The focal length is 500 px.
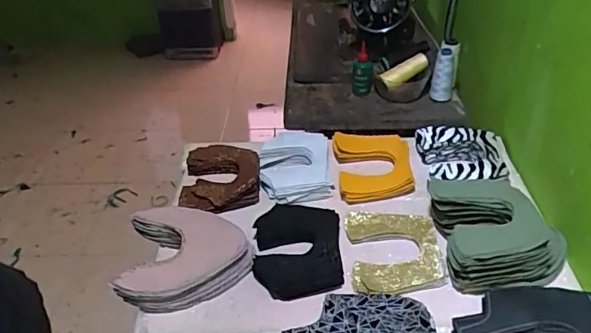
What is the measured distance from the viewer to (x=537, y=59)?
2.782 ft

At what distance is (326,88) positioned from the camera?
48.04 inches

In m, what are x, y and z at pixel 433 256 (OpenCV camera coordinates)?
(0.202, 0.132, 0.722)

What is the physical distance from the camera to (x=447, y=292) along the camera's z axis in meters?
0.685

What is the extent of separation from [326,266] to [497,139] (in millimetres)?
463

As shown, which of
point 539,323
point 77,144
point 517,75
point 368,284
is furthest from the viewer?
point 77,144

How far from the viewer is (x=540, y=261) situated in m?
0.670

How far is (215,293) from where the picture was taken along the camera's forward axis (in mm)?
698

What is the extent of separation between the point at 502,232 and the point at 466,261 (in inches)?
3.12

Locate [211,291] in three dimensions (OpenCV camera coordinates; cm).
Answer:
(-11.8, 17.5, 69.4)

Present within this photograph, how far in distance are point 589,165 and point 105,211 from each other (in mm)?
1872

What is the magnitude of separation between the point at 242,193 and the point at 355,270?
0.237 metres

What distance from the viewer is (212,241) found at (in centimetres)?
72.1

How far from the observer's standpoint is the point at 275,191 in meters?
0.847

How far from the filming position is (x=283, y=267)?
27.80 inches

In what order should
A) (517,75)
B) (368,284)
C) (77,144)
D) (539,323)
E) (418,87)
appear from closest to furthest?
1. (539,323)
2. (368,284)
3. (517,75)
4. (418,87)
5. (77,144)

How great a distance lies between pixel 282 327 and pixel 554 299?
35.1 cm

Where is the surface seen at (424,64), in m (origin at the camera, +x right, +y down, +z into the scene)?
(0.295, -0.233, 1.133)

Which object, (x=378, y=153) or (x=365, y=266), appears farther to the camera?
(x=378, y=153)

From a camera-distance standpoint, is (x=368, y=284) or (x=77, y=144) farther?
(x=77, y=144)

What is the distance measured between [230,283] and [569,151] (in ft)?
1.733

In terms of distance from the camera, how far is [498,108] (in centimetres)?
99.6

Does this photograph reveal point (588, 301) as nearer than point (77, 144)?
Yes
